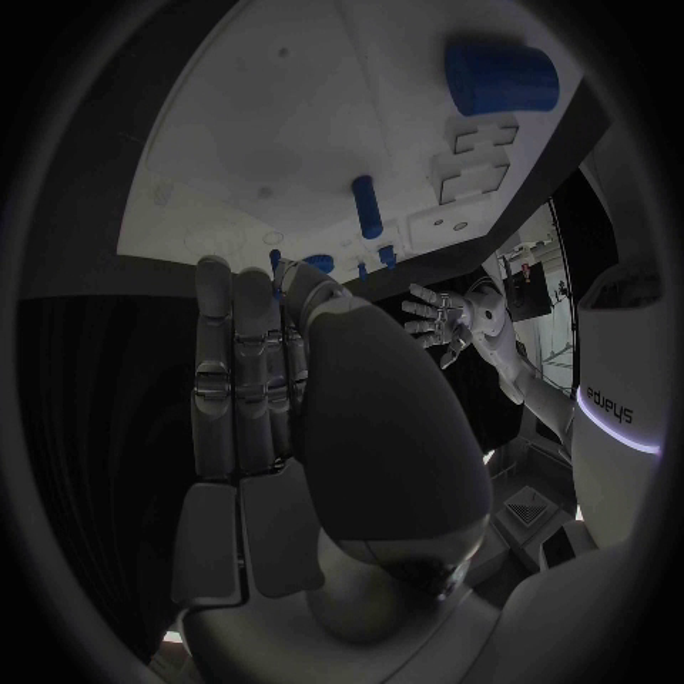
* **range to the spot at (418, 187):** 16 centimeters
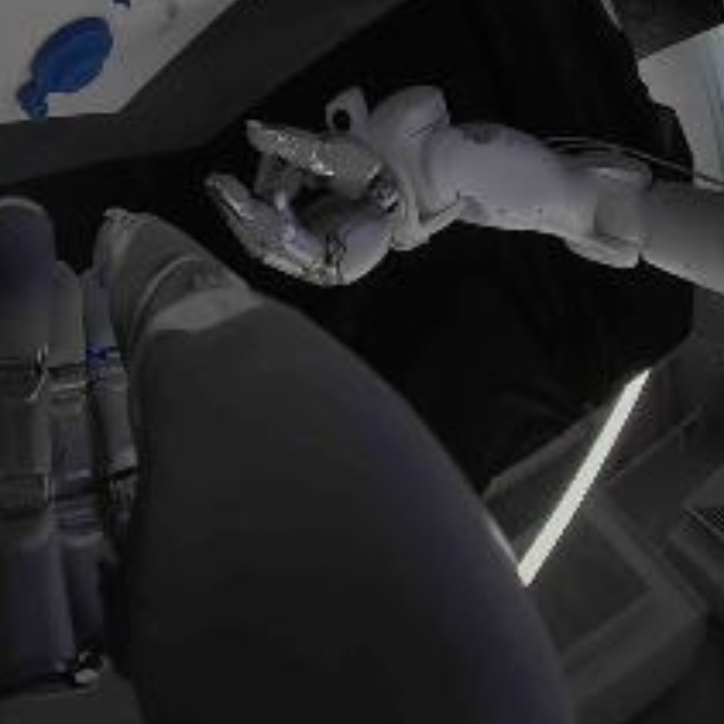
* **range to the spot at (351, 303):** 117 centimeters
